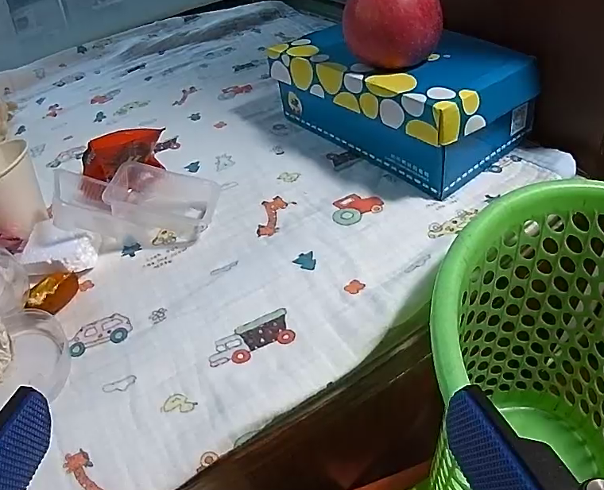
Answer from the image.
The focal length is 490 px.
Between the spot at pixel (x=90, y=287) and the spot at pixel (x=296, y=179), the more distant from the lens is the spot at pixel (x=296, y=179).
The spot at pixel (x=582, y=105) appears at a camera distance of 38.3 cm.
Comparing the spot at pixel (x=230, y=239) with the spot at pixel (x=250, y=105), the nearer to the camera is the spot at pixel (x=230, y=239).
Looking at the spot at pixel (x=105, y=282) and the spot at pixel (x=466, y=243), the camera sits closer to the spot at pixel (x=466, y=243).
